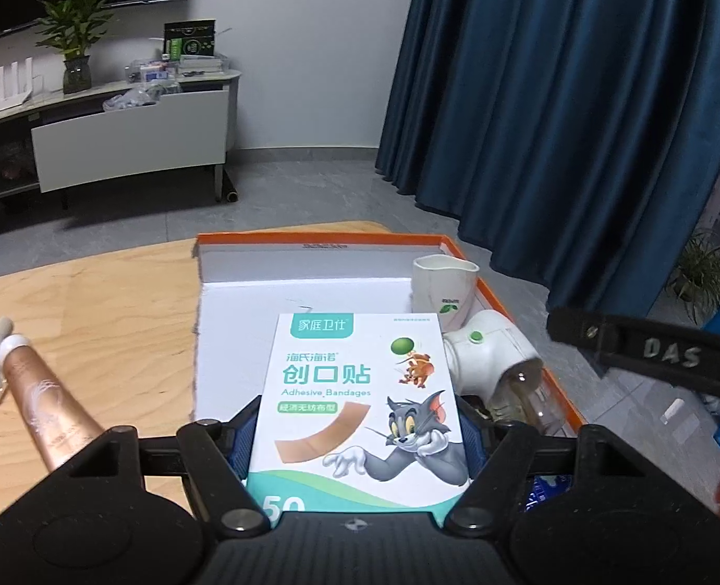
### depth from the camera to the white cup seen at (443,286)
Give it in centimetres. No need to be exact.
That's 29 cm.

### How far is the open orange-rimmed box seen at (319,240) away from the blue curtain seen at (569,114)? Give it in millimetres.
Close to 923 mm.

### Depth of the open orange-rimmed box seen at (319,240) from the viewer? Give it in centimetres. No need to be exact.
32 cm or so.

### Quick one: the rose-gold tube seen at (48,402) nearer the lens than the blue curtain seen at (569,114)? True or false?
True.

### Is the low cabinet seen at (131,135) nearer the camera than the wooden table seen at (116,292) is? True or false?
False.

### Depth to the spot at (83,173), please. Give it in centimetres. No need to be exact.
It's roughly 87 cm from the lens.

